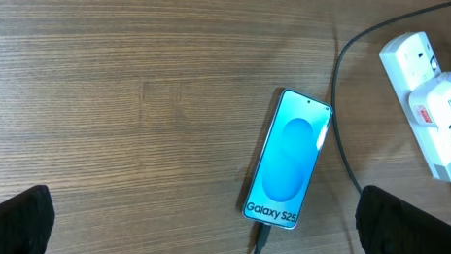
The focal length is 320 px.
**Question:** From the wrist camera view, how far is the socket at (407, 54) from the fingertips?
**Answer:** 37.6cm

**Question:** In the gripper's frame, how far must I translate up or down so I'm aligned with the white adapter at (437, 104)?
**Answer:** down: 10.0cm

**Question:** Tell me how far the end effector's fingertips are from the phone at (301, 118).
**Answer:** 27.6cm

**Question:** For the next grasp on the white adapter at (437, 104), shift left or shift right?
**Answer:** right

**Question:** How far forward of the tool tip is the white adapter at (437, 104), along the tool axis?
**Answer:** 24.5cm

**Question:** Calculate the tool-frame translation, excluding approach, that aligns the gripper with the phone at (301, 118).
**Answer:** right: 10.4cm, then down: 11.0cm

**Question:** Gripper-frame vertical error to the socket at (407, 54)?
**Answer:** down: 5.4cm

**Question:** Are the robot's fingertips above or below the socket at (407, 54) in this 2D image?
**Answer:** below

